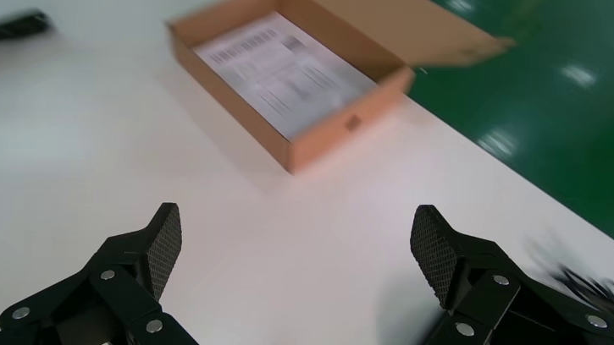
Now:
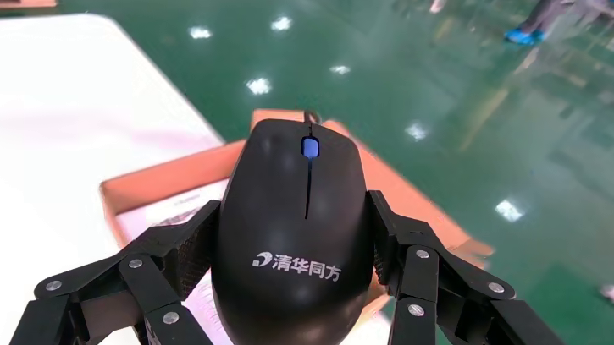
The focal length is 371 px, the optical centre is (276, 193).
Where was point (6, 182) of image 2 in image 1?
[137, 71]
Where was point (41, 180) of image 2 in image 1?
[160, 67]
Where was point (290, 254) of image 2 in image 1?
out of view
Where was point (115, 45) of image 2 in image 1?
out of view
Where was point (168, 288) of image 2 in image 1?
on the gripper
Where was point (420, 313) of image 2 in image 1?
on the gripper
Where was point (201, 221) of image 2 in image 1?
on the gripper
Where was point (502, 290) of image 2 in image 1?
on the gripper
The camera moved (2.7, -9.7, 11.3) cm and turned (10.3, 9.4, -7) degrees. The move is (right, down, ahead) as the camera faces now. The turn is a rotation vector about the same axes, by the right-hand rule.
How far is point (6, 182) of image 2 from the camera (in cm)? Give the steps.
In image 1: (137, 71)
Lens distortion: small
With the camera's turn undone = (137, 71) rotated by (-10.3, -9.4, 7) degrees = (84, 115)
Shift in x = 84 − 6 = 78 px
Pixels from centre = 84 − 276 = -192 px
Depth = (focal length × move right − pixels from centre × move ahead) ÷ shift = (371 × 2.7 − (-192) × 11.3) ÷ 78 = (1001.7 − (-2169.6)) ÷ 78 = 3171.3 ÷ 78 = 40.7 cm
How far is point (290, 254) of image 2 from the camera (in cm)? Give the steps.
In image 1: out of view, so can't triangulate
Depth ≈ 12.1 cm
